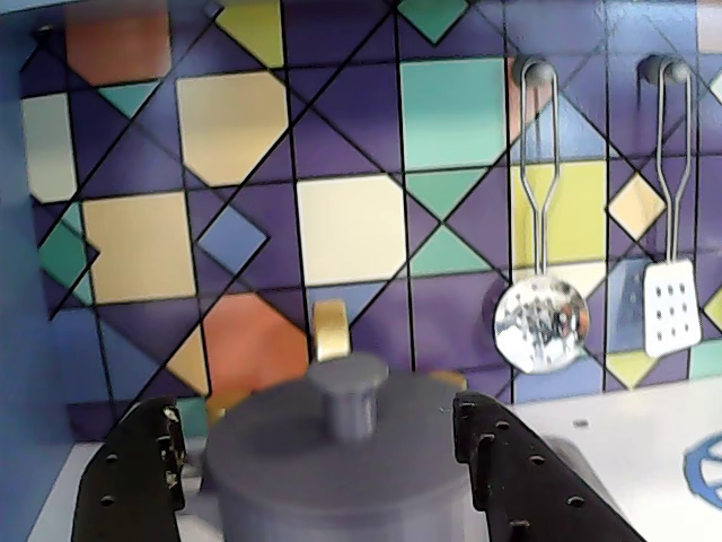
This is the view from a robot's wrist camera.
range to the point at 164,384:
378 millimetres
